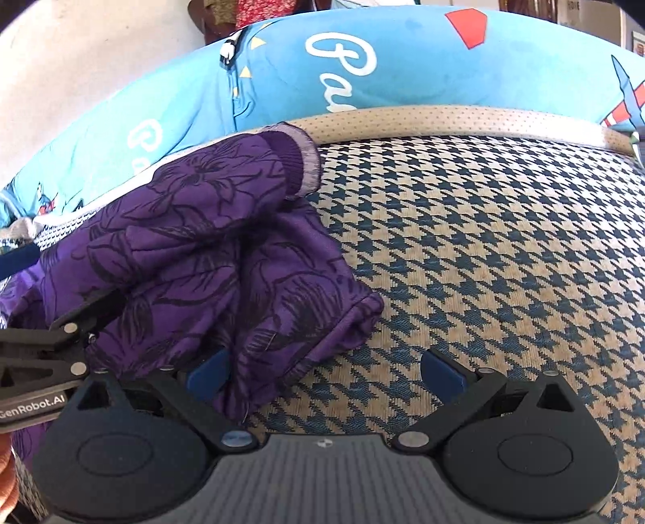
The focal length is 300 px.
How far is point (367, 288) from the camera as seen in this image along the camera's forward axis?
0.592 ft

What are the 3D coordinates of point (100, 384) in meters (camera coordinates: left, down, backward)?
(0.066, 0.031, -0.067)

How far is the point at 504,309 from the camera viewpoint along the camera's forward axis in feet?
0.584

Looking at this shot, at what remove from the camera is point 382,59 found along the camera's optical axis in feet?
0.957

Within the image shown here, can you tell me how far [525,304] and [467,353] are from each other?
2.34 inches

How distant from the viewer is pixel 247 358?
0.150m

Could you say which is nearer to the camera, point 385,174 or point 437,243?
point 437,243

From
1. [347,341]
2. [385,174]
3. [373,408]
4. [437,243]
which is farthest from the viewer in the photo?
[385,174]

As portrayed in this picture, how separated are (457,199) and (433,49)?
0.214m

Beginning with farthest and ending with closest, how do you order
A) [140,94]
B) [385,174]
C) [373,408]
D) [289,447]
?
[140,94] > [385,174] > [373,408] > [289,447]

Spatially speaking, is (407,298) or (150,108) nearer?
(407,298)

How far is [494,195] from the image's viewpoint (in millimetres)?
237

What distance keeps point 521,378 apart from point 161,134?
0.513 meters

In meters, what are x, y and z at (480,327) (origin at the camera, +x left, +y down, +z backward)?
(-0.102, 0.031, -0.176)

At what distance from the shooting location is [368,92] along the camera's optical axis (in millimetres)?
320

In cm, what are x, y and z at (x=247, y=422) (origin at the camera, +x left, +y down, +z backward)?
(5.0, 9.2, -17.4)

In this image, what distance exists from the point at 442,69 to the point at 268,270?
326 millimetres

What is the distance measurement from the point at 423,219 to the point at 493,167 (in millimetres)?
118

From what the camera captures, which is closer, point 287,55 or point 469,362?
point 469,362

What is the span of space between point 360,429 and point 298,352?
5.8 cm

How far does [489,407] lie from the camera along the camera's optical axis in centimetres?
6.8

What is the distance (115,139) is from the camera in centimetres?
38.0

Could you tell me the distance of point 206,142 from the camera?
0.374 meters
